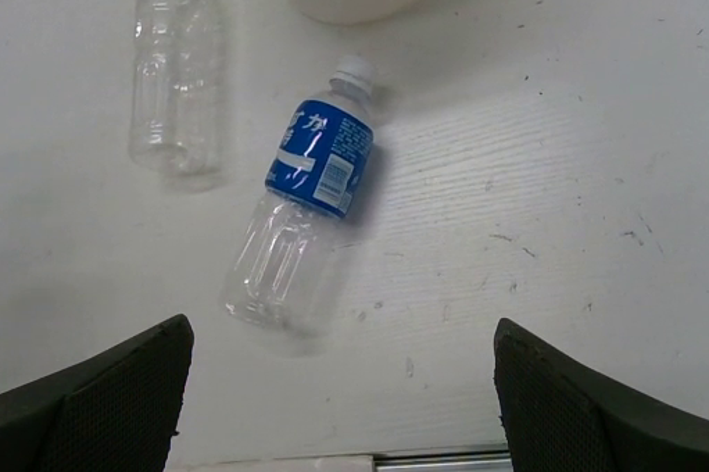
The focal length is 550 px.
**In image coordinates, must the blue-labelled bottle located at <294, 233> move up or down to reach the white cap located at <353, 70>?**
up

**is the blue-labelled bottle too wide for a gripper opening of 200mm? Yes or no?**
no

